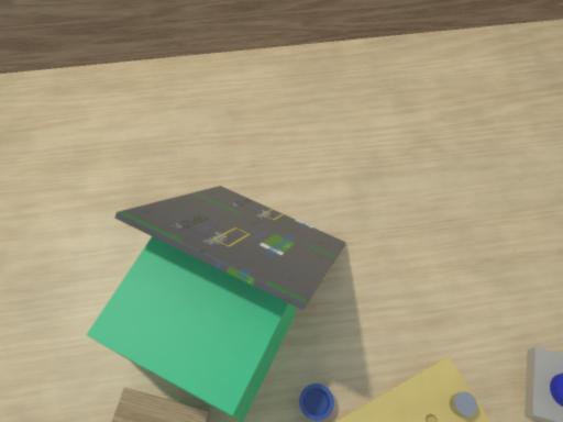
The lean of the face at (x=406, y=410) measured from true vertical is 90°.
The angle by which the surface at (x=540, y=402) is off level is 1°.
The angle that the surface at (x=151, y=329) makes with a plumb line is 90°.
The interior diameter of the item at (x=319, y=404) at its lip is 0.9 inches.
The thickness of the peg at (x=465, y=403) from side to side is 0.8 inches.
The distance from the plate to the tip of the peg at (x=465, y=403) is 0.5 inches.
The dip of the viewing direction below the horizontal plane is 64°.
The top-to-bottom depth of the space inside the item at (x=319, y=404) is 0.4 inches.
